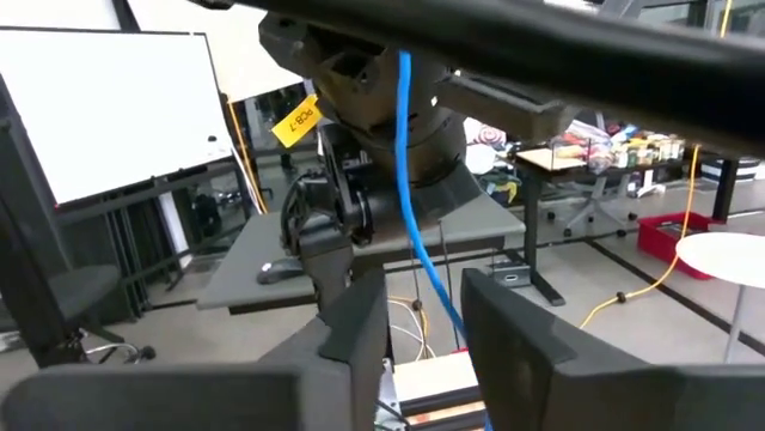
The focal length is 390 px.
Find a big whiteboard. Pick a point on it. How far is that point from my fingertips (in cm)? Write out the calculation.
Where the fingertips would meet: pixel (427, 282), depth ~ 10.9 cm
Big whiteboard: pixel (112, 90), depth ~ 227.4 cm
Forward = object depth - fingertip depth = 227.4 - 10.9 = 216.5 cm
Right of the fingertips ~ -166.3 cm
Down from the fingertips ~ -77.0 cm
Total distance = sqrt(forward**2 + right**2 + down**2) = sqrt(216.5**2 + (-166.3)**2 + (-77.0)**2) = 283.6 cm
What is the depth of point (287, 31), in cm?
14.9
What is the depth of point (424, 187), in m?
0.23
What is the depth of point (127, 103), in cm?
234.5
